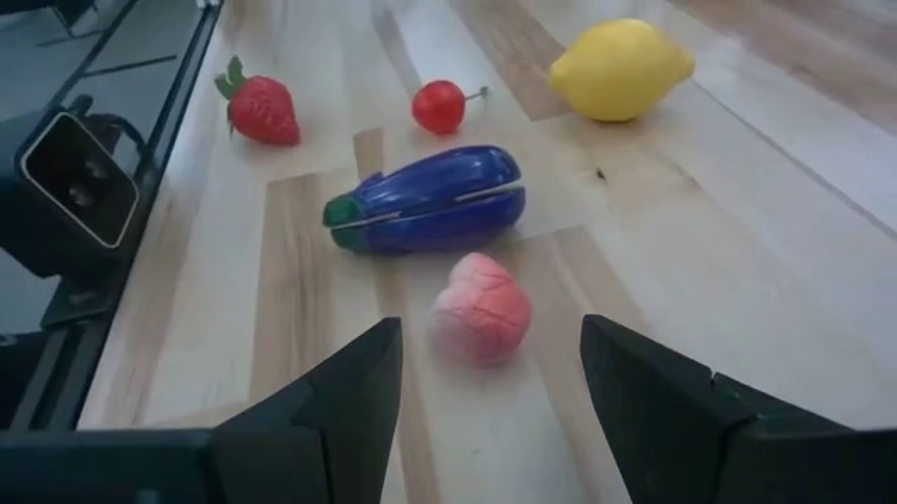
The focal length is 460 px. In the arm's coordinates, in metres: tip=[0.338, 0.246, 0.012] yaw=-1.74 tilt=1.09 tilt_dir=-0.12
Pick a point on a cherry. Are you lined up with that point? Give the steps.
Cherry: pixel (437, 104)
Where the gripper would land if lowered vertically: (497, 388)
Error right in the image ~ -0.019 m
Error up in the image ~ 0.135 m
Image right, in the arm's axes = (cos(yaw), sin(yaw)) = (cos(-1.74), sin(-1.74)) = (-0.168, -0.986)
Image up, in the arm's axes = (-sin(yaw), cos(yaw)) = (0.986, -0.168)
Move = error right * image right + error up * image up = -0.019 * (-0.168, -0.986) + 0.135 * (0.986, -0.168) = (0.136, -0.004) m
Target = tip + move = (0.338, 0.246) + (0.136, -0.004) = (0.474, 0.242) m
Length of the move = sqrt(0.136**2 + (-0.004)**2) = 0.136 m
Lined up (within 0.02 m)? 0.136 >= 0.02, so no
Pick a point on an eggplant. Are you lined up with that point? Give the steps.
Eggplant: pixel (426, 203)
Where the gripper would land if lowered vertically: (497, 388)
Error right in the image ~ -0.020 m
Error up in the image ~ 0.057 m
Image right, in the arm's axes = (cos(yaw), sin(yaw)) = (cos(-1.74), sin(-1.74)) = (-0.168, -0.986)
Image up, in the arm's axes = (-sin(yaw), cos(yaw)) = (0.986, -0.168)
Move = error right * image right + error up * image up = -0.020 * (-0.168, -0.986) + 0.057 * (0.986, -0.168) = (0.060, 0.010) m
Target = tip + move = (0.338, 0.246) + (0.060, 0.010) = (0.398, 0.256) m
Length of the move = sqrt(0.060**2 + 0.010**2) = 0.061 m
Lined up (within 0.02 m)? 0.061 >= 0.02, so no
